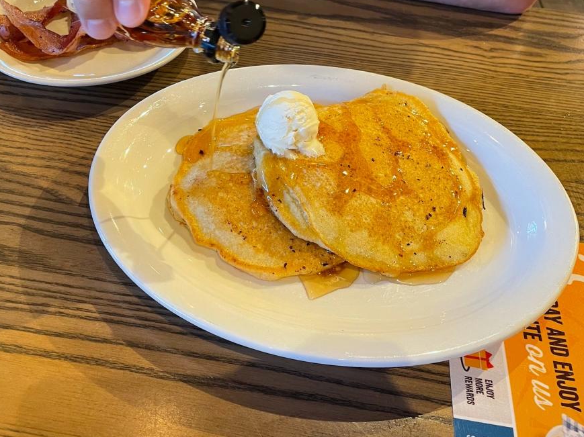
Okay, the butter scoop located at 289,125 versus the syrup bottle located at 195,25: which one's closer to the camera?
the syrup bottle
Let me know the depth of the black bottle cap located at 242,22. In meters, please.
~0.275m
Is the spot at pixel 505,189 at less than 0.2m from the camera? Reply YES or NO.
NO
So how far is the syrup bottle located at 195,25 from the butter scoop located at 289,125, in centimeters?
~8.4cm
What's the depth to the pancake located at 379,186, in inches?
~14.6in
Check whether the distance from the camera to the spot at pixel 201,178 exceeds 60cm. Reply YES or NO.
NO
